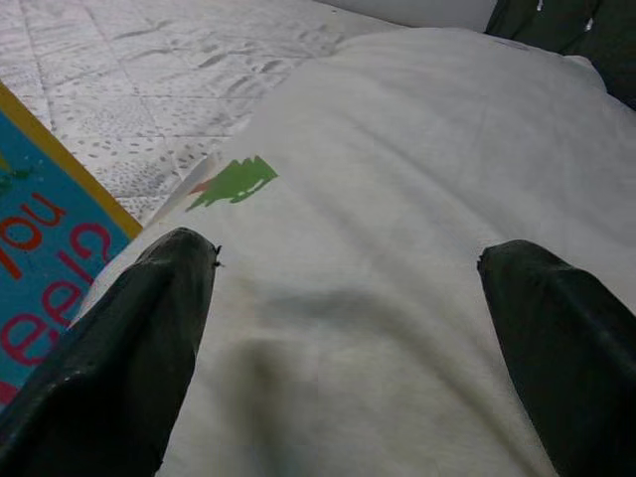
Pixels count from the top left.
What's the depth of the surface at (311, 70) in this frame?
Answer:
~28.3cm
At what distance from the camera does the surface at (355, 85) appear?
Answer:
~22.4cm
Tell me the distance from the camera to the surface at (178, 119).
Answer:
~48.0cm
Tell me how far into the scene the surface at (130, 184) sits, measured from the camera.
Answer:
~36.9cm
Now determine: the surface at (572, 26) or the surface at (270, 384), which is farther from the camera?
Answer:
The surface at (572, 26)
